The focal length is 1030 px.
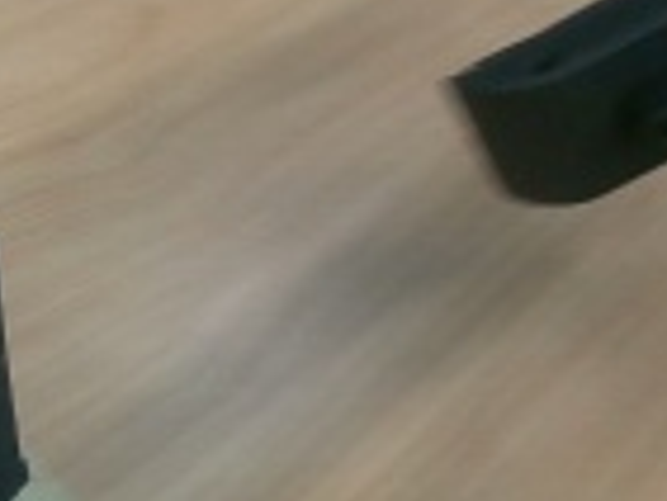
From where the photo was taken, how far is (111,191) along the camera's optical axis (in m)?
0.28

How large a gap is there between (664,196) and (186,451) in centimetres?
17.2

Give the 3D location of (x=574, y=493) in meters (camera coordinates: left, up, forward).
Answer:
(-0.059, -0.059, 0.246)

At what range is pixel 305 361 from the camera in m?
0.26

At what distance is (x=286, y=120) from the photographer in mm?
305

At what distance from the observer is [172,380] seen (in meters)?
0.24

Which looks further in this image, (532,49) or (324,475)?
(324,475)

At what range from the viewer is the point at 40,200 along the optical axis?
0.887 feet

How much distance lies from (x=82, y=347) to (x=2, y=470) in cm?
16.5

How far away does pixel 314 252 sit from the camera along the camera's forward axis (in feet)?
0.91

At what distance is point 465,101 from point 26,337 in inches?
6.10

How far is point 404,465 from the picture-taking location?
24.2cm

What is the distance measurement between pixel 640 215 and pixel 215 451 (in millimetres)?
153

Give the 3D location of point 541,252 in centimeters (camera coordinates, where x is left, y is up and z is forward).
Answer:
(-6.0, -0.1, 29.2)

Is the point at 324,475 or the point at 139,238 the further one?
the point at 139,238

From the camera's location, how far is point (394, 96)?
1.052ft

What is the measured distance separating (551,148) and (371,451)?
135 mm

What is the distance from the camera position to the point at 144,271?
0.861ft

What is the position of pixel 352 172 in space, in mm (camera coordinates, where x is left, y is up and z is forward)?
(-6, 23, 297)

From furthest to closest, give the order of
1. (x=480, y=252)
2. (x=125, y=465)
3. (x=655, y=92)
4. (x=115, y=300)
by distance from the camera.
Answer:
1. (x=480, y=252)
2. (x=115, y=300)
3. (x=125, y=465)
4. (x=655, y=92)

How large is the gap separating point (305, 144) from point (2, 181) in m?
0.08

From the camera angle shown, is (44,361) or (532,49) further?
(44,361)

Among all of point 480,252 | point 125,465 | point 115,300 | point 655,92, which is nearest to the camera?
point 655,92
